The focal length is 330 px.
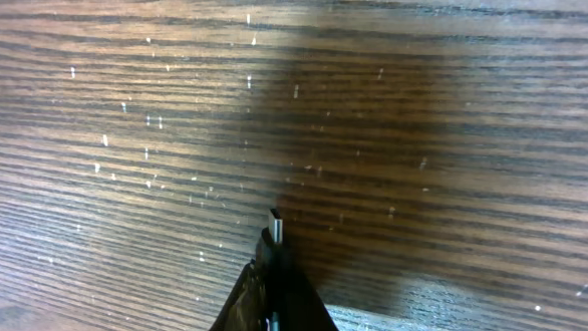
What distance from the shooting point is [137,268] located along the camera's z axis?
114 mm

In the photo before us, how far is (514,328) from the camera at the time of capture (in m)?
0.09

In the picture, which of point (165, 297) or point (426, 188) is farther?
point (165, 297)

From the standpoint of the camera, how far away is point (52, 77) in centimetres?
10.1

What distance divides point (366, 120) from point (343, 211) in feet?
0.08

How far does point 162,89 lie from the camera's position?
0.301 feet

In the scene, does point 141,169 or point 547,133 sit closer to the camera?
point 547,133

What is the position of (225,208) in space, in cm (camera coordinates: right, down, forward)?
(-2.1, 1.3, 9.7)

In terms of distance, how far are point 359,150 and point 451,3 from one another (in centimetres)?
3.8

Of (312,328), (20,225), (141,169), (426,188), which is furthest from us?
(20,225)

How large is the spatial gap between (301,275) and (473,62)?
65mm

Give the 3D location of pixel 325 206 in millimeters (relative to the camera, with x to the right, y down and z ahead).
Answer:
(8, 11, 89)

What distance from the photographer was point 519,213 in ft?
0.25

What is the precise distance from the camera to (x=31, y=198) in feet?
0.39

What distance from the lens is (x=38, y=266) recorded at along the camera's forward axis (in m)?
0.13

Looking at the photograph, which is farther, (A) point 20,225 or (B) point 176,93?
(A) point 20,225

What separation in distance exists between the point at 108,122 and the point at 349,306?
0.303 feet

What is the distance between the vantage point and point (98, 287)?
0.399ft

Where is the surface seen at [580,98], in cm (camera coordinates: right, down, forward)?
(5.9, -1.4, 6.8)

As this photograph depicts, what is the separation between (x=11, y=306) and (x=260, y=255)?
0.13 meters

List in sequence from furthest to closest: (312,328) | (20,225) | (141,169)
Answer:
1. (20,225)
2. (141,169)
3. (312,328)

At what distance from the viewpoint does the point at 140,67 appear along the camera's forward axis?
0.301 ft

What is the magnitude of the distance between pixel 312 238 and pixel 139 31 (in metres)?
0.07
